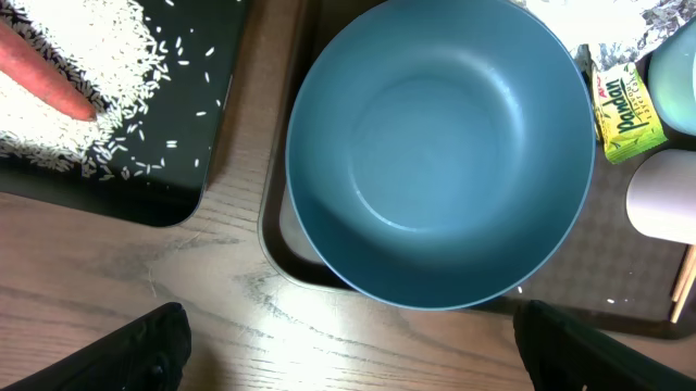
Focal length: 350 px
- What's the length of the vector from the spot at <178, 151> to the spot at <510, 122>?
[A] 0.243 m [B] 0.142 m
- [A] 0.243 m
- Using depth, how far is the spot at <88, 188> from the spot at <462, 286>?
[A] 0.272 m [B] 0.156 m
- [A] 0.272 m
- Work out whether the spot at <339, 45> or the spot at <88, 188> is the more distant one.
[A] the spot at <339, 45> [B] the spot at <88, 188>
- [B] the spot at <88, 188>
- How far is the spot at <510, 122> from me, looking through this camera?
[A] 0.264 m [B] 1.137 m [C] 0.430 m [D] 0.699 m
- [A] 0.264 m
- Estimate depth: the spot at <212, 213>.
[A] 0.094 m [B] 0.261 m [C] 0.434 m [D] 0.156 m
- [B] 0.261 m
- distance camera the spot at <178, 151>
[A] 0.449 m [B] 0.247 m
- [B] 0.247 m
